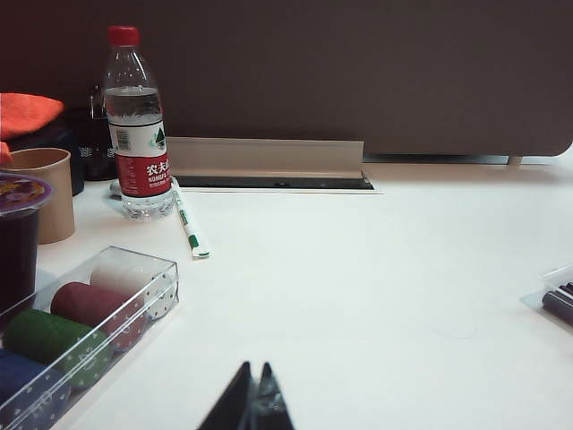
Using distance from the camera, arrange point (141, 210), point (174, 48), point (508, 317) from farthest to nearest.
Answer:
point (174, 48) → point (141, 210) → point (508, 317)

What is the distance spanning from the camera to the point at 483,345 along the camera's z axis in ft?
1.14

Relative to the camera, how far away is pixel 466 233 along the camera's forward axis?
21.19 inches

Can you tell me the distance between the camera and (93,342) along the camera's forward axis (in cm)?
28.1

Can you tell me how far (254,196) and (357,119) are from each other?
0.806 ft

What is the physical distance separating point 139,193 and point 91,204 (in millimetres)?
109

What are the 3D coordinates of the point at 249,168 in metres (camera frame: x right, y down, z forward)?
(-0.081, -0.085, 0.731)

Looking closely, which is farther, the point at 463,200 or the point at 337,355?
the point at 463,200

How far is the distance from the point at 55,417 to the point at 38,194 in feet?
0.53

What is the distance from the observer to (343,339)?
1.138 feet

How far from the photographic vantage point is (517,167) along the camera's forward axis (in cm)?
80.9

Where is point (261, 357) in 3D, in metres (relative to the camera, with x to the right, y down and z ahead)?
(-0.026, 0.113, 0.323)

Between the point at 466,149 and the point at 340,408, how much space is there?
626 millimetres

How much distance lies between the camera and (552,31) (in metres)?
0.67

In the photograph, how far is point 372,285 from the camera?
0.42 metres

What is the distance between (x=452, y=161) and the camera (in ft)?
2.70

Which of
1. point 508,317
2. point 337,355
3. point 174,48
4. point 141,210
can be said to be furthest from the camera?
point 174,48

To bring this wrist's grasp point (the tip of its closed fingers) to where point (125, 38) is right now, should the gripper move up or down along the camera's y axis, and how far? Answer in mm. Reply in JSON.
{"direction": "up", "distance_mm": 235}

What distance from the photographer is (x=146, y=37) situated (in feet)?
2.07

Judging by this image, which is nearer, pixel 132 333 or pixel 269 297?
pixel 132 333

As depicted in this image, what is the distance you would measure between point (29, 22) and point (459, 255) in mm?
694

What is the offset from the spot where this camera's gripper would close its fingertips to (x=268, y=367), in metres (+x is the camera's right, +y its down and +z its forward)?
(-0.011, 0.079, 0.220)

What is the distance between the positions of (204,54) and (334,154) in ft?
0.89

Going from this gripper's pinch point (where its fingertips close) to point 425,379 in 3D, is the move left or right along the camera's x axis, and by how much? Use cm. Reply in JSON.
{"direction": "right", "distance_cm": 10.9}

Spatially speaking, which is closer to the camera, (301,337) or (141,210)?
(301,337)

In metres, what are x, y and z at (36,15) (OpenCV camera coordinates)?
(-0.384, -0.299, 0.604)

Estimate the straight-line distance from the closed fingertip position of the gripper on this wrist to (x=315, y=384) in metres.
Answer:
0.23
